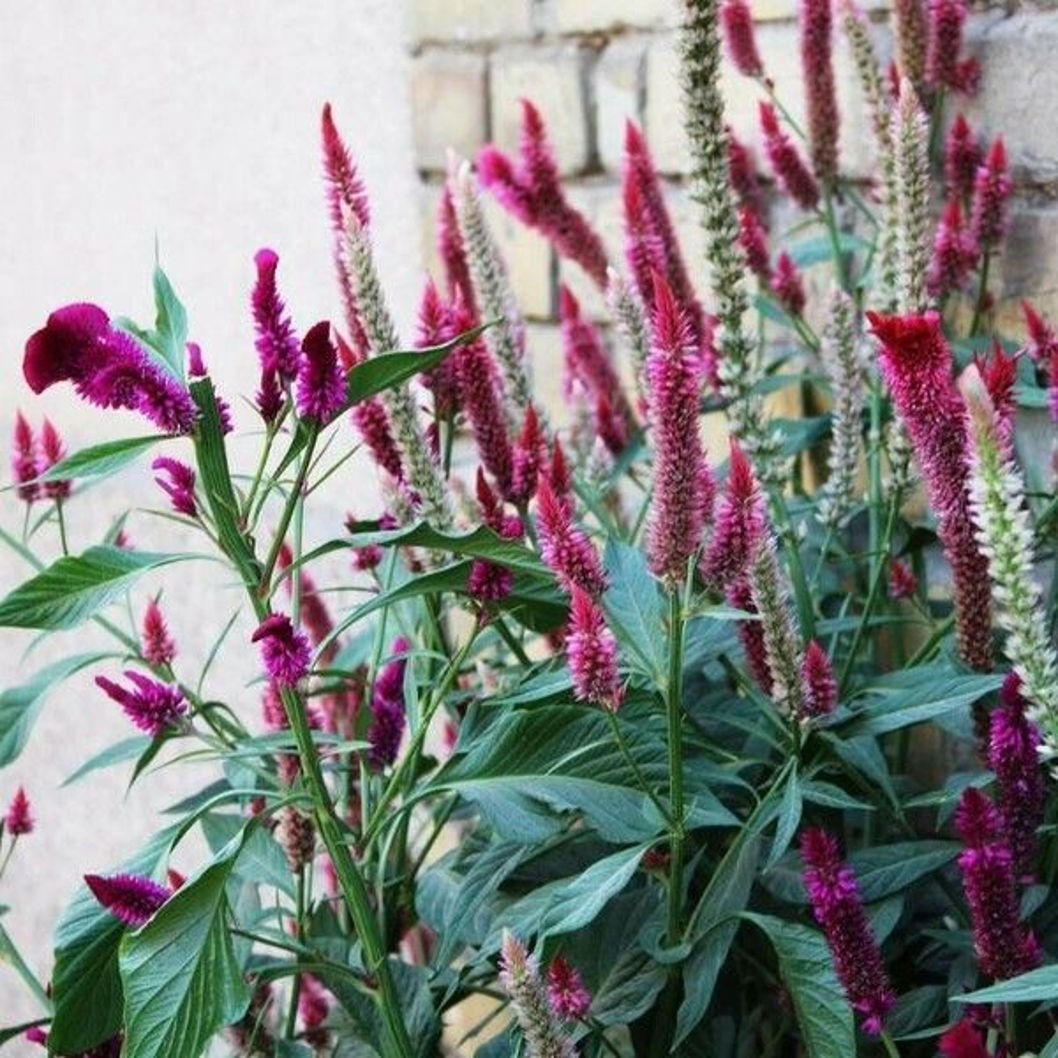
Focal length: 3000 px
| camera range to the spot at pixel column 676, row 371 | 1.30 metres |
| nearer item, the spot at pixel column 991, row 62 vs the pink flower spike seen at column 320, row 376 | The pink flower spike seen at column 320, row 376 |
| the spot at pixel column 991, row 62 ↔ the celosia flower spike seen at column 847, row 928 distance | 0.61 metres |
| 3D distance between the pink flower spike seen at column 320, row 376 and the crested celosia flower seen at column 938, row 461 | 0.28 metres |
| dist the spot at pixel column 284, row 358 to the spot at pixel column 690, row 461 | 0.19 metres |
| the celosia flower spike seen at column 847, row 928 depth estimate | 1.37 metres |
